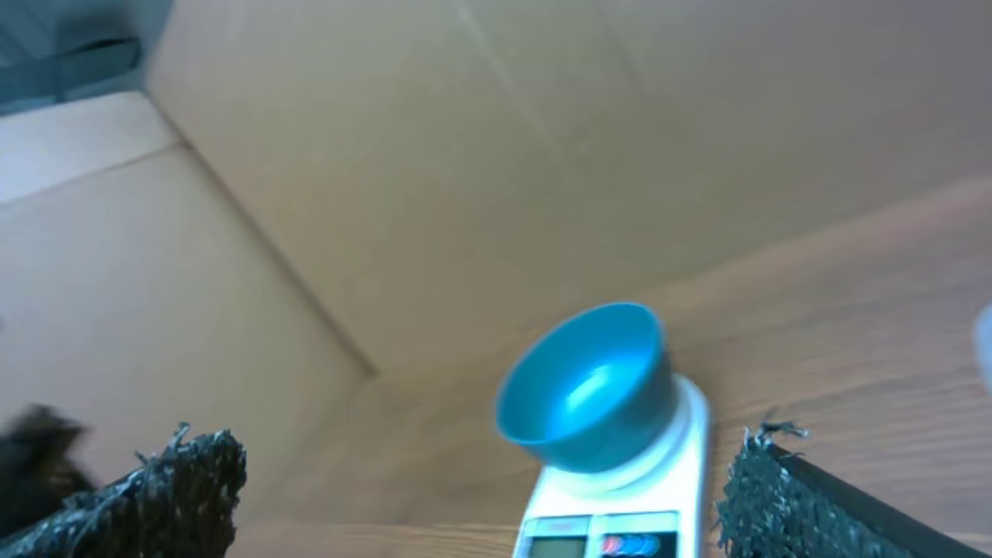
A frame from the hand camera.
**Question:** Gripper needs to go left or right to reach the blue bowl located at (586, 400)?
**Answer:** right

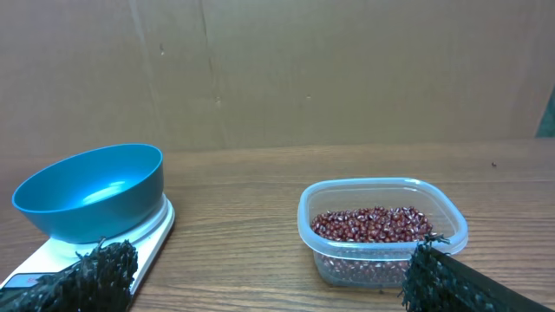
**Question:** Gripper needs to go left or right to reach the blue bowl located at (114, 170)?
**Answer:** left

